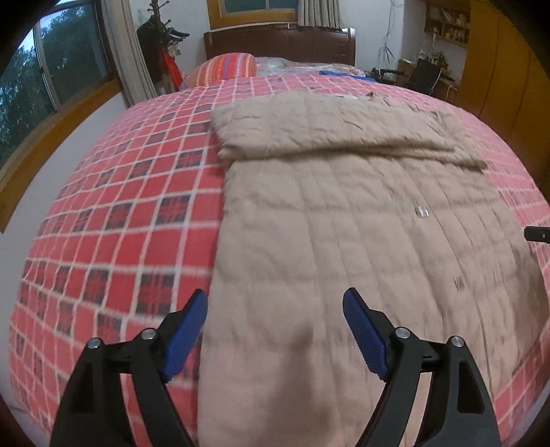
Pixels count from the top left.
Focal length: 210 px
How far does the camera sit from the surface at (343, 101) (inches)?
11.6 inches
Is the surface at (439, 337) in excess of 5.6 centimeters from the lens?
Yes
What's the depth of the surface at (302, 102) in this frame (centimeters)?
28.9 centimeters
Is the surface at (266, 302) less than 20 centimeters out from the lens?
Yes
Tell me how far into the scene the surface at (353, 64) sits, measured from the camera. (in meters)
1.871 meters
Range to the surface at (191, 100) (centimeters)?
46.0 centimeters
